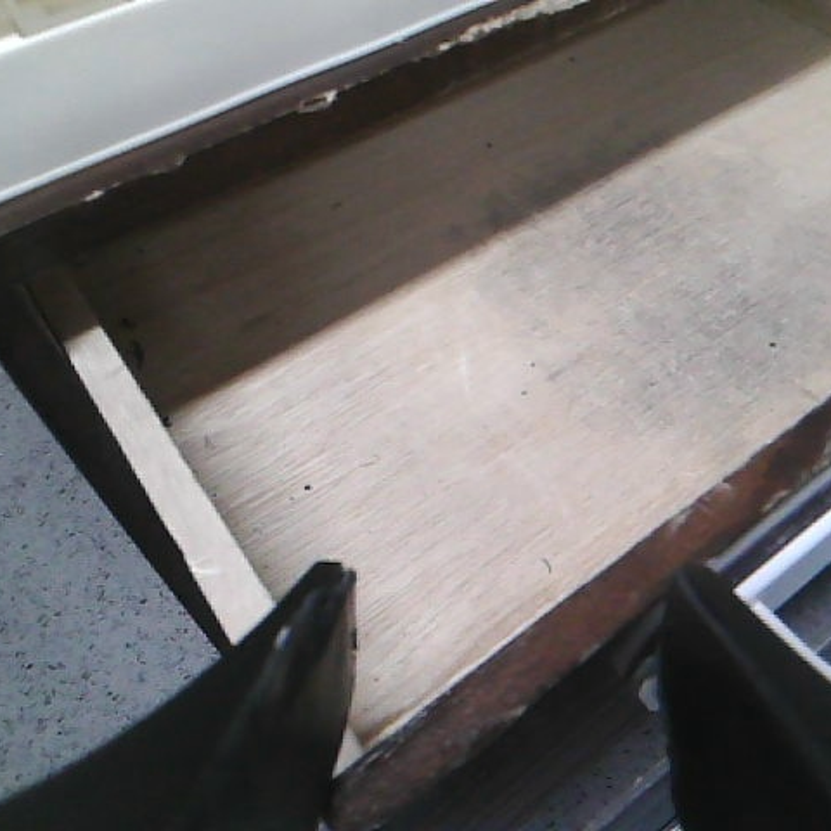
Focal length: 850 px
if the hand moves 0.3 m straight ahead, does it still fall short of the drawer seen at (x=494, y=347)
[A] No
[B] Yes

[A]

